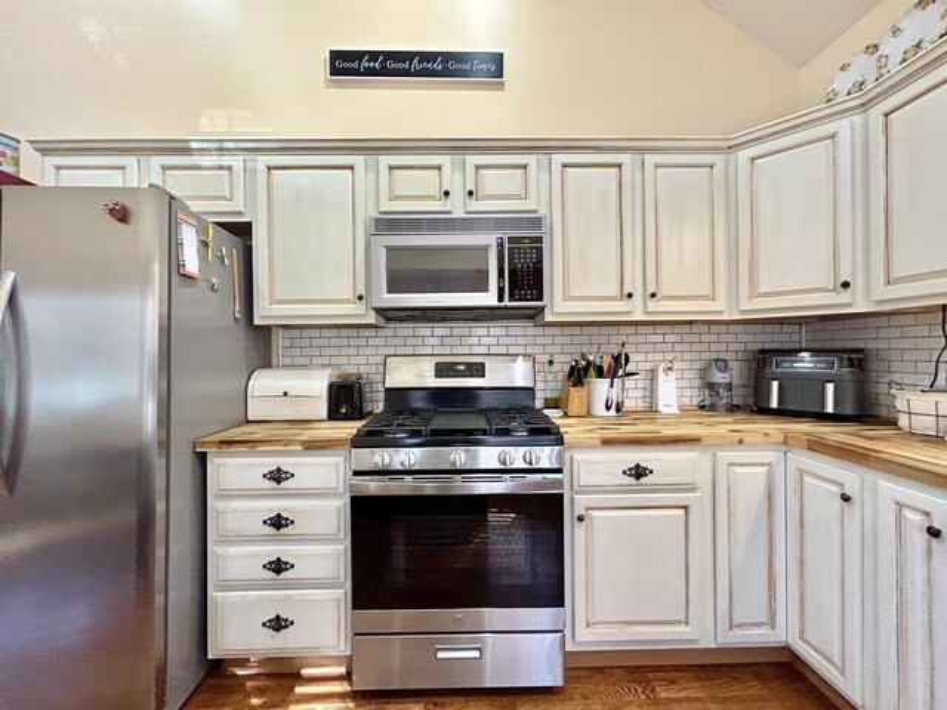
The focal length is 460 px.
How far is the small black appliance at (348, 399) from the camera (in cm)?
210.4
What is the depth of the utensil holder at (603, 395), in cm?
218.9
